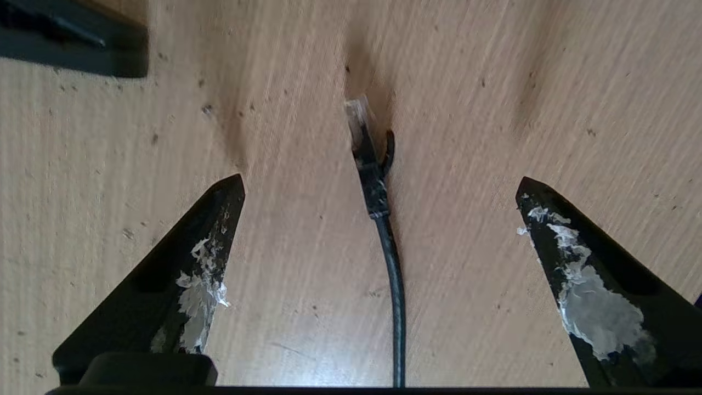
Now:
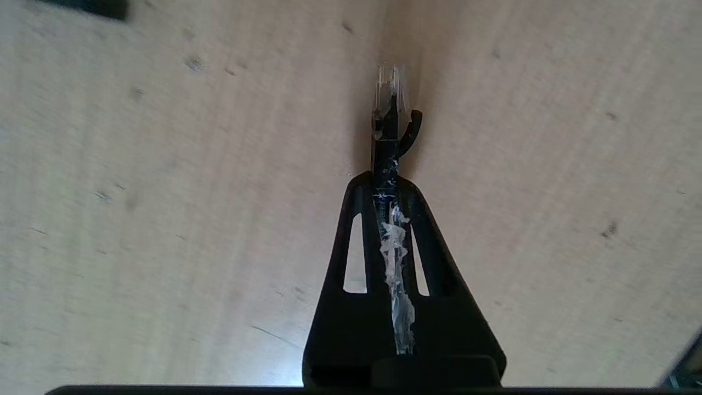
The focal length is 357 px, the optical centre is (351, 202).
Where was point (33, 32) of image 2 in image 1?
[58, 89]
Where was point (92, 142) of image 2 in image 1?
[115, 184]
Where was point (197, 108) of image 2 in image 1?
[212, 148]
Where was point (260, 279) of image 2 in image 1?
[277, 300]
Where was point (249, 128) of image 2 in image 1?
[261, 163]
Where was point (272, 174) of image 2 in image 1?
[284, 203]
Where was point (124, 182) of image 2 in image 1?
[146, 219]
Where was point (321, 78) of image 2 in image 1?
[325, 114]
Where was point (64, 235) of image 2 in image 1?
[92, 271]
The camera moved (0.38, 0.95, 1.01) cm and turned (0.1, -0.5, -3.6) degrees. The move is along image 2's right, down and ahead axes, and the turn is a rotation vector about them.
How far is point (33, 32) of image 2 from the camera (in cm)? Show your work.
Same point in image 1: (58, 89)
Lens distortion: small
Without the rotation = (58, 89) rotated by (-0.1, 0.5, 3.6) degrees = (71, 73)
Shift in y = 73 − 32 = 41 px
Pixels from centre = 73 − 202 = -129 px
Depth = (focal length × move down − pixels from centre × move ahead) ÷ shift = (357 × 0.95 − (-129) × 1.01) ÷ 41 = (339.15 − (-130.29)) ÷ 41 = 469.44 ÷ 41 = 11.4 cm
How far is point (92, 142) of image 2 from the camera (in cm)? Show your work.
Same point in image 1: (115, 184)
Lens distortion: small
Without the rotation = (115, 184) rotated by (-0.1, 0.5, 3.6) degrees = (121, 170)
Shift in x = 121 − 92 = 29 px
Pixels from centre = 121 − 351 = -230 px
Depth = (focal length × move right − pixels from centre × move ahead) ÷ shift = (357 × 0.38 − (-230) × 1.01) ÷ 29 = (135.66 − (-232.3)) ÷ 29 = 367.96 ÷ 29 = 12.7 cm
